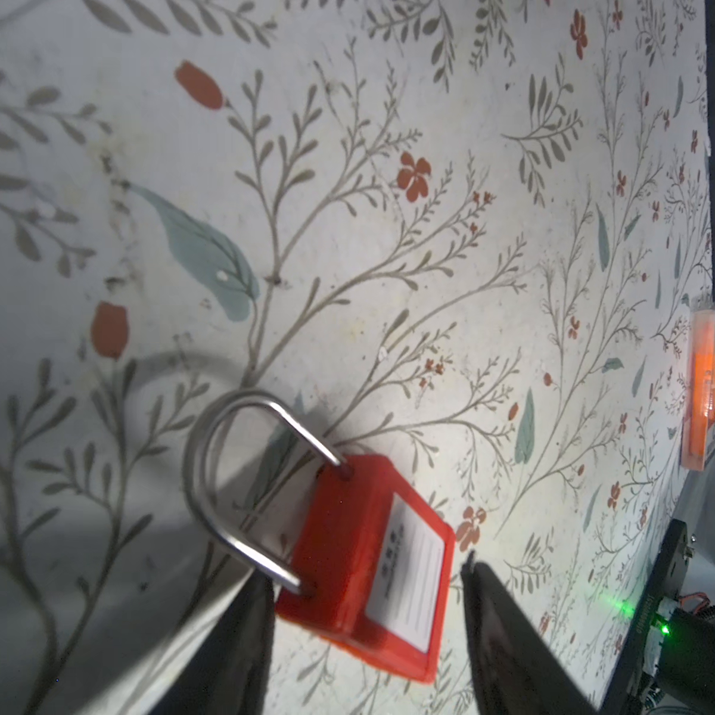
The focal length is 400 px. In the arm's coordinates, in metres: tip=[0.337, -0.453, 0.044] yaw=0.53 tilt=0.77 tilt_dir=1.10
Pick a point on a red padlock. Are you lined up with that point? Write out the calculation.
Red padlock: at (372, 570)
Spot straight below the gripper: (365, 590)
Error right in the image ≈ 0.003 m
Error up in the image ≈ 0.004 m
Image right, in the arm's axes = (cos(yaw), sin(yaw)) = (cos(0.53), sin(0.53)) = (0.863, 0.506)
Image up, in the arm's axes = (-sin(yaw), cos(yaw)) = (-0.506, 0.863)
Move = error right × image right + error up × image up = 0.003 × (0.863, 0.506) + 0.004 × (-0.506, 0.863) = (0.001, 0.005) m
New position = tip + move = (0.337, -0.453) + (0.001, 0.005) = (0.338, -0.448) m
Length of the move = √(0.001² + 0.005²) = 0.005 m
Lined up (within 0.02 m)? 0.005 < 0.02, so yes
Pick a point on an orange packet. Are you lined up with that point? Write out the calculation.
Orange packet: at (704, 389)
Spot straight below the gripper: (365, 590)
Error right in the image ≈ 0.400 m
Error up in the image ≈ 0.003 m
Image right, in the arm's axes = (cos(yaw), sin(yaw)) = (cos(0.53), sin(0.53)) = (0.863, 0.506)
Image up, in the arm's axes = (-sin(yaw), cos(yaw)) = (-0.506, 0.863)
Move = error right × image right + error up × image up = 0.400 × (0.863, 0.506) + 0.003 × (-0.506, 0.863) = (0.344, 0.205) m
New position = tip + move = (0.337, -0.453) + (0.344, 0.205) = (0.681, -0.248) m
Length of the move = √(0.344² + 0.205²) = 0.400 m
Lined up (within 0.02 m)? 0.400 ≥ 0.02, so no
